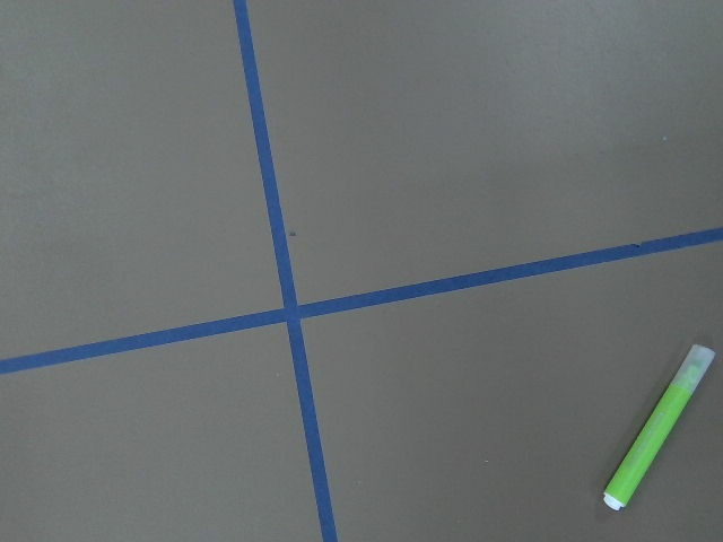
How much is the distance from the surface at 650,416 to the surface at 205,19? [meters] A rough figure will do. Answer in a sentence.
The vector from the surface at 650,416 to the surface at 205,19 has a length of 0.46 metres.
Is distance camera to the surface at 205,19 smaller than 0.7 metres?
yes
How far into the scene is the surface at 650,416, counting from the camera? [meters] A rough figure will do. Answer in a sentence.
In this image, the depth of the surface at 650,416 is roughly 0.38 metres.
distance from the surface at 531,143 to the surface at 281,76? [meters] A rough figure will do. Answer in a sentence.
The direct distance between the surface at 531,143 and the surface at 281,76 works out to 0.20 metres.
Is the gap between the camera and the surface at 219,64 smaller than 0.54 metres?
yes
